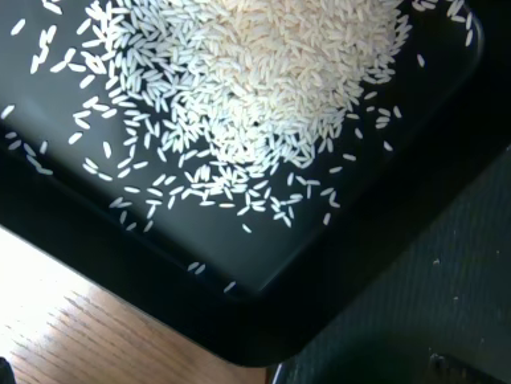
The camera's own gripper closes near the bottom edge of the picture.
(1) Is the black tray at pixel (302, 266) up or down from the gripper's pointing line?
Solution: down
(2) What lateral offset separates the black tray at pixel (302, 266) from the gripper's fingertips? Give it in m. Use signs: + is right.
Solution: +0.041
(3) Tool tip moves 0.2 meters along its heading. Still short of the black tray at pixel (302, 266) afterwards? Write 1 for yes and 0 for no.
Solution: 0
